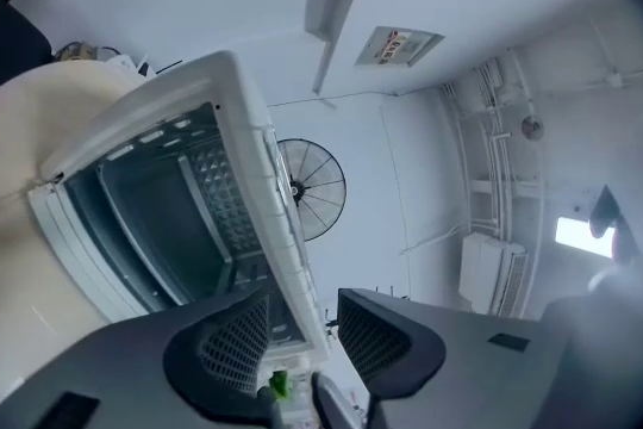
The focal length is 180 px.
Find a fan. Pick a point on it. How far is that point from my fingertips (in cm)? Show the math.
Where the fingertips would meet: at (318, 280), depth ≈ 11.0 cm
Fan: at (317, 176), depth ≈ 134.1 cm
Ahead = object depth − fingertip depth = 134.1 − 11.0 = 123.1 cm
Right of the fingertips ≈ 7.6 cm
Down from the fingertips ≈ -20.9 cm
Straight-line distance = √(ahead² + right² + down²) = √(123.1² + 7.6² + (-20.9)²) = 125.1 cm
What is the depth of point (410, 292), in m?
1.934
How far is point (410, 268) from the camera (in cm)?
190.5
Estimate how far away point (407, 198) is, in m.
1.828
